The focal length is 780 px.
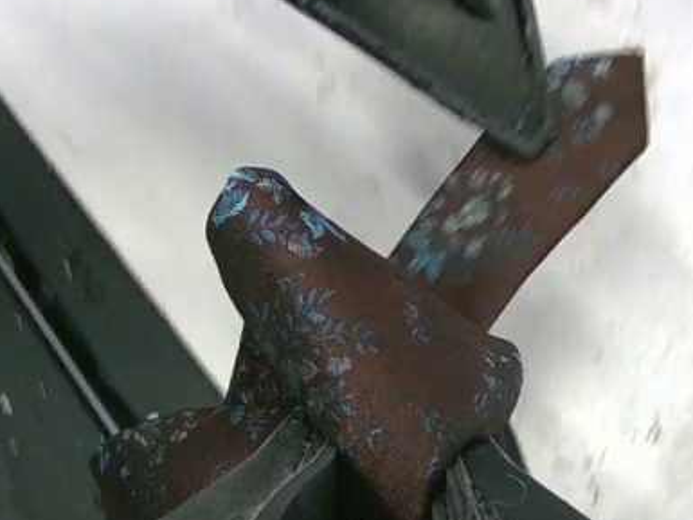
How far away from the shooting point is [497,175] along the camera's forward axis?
192 mm

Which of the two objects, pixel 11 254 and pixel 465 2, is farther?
pixel 11 254

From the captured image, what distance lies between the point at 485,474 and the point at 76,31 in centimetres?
32.6

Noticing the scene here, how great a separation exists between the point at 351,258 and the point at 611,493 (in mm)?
168

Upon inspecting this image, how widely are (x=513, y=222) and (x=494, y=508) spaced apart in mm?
112

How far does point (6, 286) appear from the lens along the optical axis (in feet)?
1.022

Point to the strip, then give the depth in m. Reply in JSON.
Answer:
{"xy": [522, 173], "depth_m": 0.192}

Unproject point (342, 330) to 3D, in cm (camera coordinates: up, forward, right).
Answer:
(-1.1, 12.0, 0.0)

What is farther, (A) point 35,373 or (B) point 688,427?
(A) point 35,373

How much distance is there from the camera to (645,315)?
0.898 ft

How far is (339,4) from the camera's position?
184mm

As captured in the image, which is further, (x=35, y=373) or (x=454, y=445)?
(x=35, y=373)

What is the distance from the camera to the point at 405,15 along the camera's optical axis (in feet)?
0.615

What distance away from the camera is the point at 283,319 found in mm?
123

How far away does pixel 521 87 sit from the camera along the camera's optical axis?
19.2 centimetres

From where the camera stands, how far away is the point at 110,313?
0.991 feet

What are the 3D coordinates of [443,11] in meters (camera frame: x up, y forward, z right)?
(0.058, 0.188, 0.023)

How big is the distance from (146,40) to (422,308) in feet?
0.878
